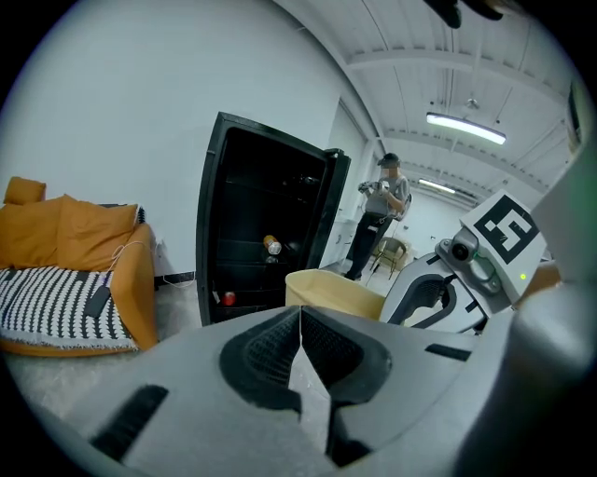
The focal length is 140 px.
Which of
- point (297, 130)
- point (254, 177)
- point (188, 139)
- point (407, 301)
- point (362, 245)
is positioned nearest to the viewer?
point (407, 301)

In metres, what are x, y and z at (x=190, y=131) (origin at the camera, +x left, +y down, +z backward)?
(0.691, -0.679, -0.640)

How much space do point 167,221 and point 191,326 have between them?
72.1cm

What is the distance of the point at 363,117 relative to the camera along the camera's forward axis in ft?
6.021

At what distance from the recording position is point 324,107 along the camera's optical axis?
4.171 ft

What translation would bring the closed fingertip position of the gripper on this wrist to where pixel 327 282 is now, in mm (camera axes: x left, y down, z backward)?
(-45, 29, -138)

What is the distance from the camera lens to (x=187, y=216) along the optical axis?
33.22 inches

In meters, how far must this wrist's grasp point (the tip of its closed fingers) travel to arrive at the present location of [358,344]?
0.061

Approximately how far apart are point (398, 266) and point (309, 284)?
9.493 feet

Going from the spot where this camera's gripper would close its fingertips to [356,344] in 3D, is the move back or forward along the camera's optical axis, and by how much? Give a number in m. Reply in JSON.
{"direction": "back", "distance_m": 0.057}

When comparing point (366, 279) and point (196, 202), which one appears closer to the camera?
point (196, 202)

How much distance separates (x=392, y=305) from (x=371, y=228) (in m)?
1.644

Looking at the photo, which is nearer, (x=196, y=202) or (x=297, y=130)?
(x=196, y=202)

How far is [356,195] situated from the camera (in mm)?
2907

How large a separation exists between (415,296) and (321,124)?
1844mm

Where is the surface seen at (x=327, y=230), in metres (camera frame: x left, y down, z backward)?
(-0.097, -0.024, -0.466)

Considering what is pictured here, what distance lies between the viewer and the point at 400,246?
2201 mm

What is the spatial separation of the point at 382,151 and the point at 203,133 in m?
3.662

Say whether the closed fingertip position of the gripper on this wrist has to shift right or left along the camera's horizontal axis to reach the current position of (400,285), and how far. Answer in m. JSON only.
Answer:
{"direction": "right", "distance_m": 0.102}

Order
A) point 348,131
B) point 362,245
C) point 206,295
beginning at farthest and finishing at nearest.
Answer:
1. point 348,131
2. point 362,245
3. point 206,295

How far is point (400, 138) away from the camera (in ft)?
6.714

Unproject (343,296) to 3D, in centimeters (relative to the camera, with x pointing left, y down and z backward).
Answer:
(-7.5, 9.9, -22.0)

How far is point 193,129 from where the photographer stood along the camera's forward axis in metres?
0.645

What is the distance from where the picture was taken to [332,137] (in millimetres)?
1749

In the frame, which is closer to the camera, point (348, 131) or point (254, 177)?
point (254, 177)

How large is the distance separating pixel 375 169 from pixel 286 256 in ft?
11.795

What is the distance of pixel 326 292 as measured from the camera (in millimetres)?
245
